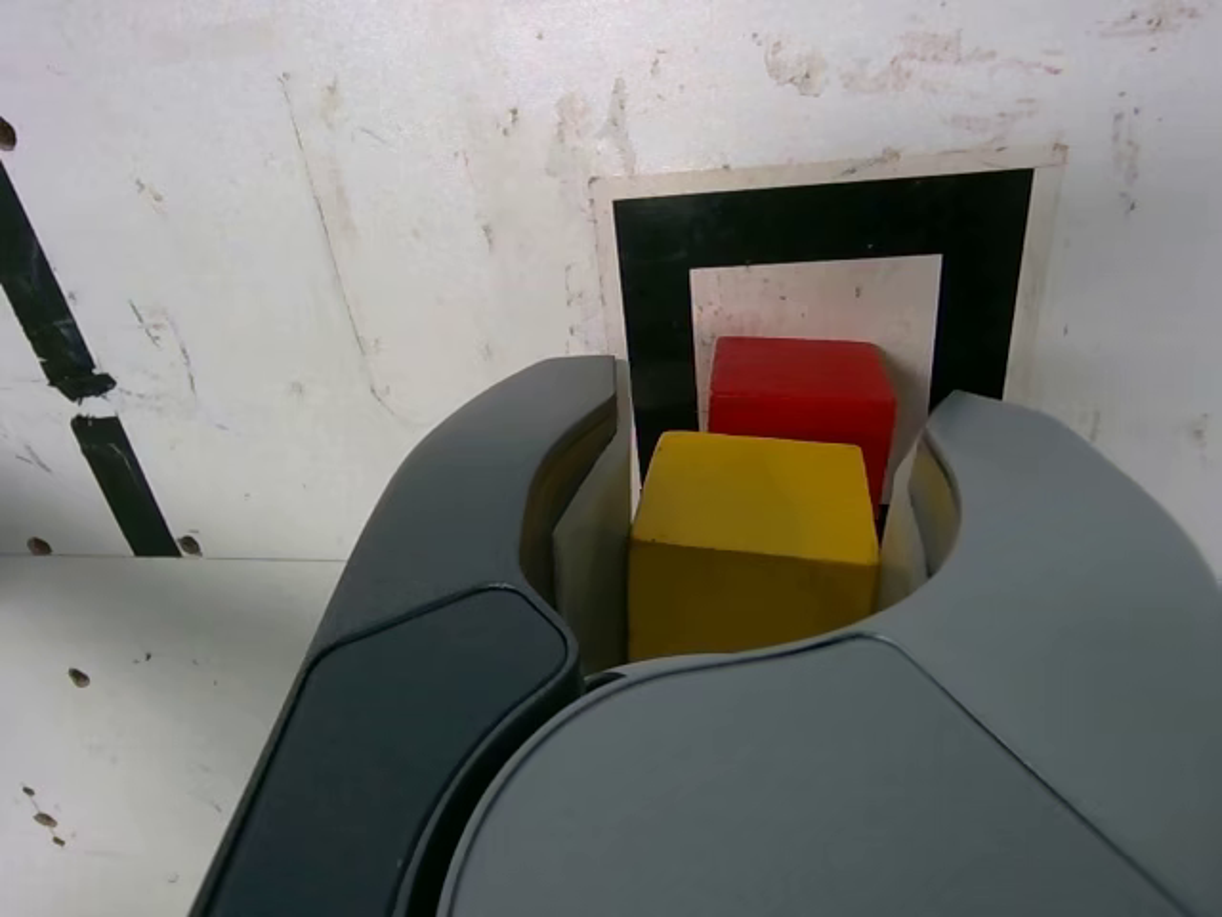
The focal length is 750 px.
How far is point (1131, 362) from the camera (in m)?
0.182
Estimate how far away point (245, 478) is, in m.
0.244
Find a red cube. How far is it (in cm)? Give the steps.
Location: (778, 386)
Edges: (710, 399), (893, 429)
Size in the image = √((893 − 710)² + (429 − 399)²) = 185 px
Real size ≈ 3.9 cm
Depth = focal length × real size ÷ size in the image = 750 × 3.9 ÷ 185 = 15.8 cm
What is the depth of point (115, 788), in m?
0.344
